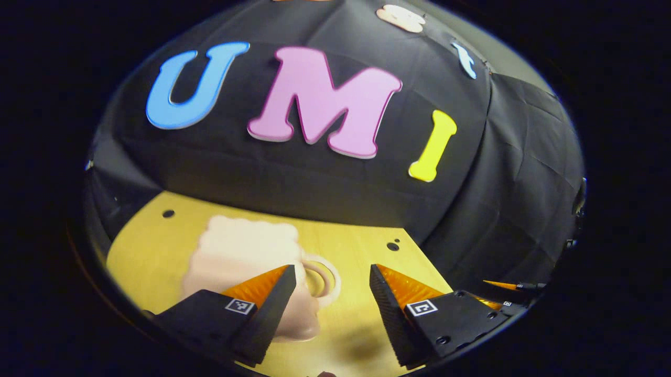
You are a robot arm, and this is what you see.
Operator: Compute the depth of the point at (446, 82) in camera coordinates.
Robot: About 0.351 m
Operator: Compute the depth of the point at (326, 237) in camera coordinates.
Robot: About 0.522 m
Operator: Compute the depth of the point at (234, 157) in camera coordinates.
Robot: About 0.376 m
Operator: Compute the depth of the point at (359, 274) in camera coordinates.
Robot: About 0.423 m
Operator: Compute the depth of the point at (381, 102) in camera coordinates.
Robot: About 0.369 m
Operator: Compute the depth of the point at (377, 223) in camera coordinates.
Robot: About 0.625 m
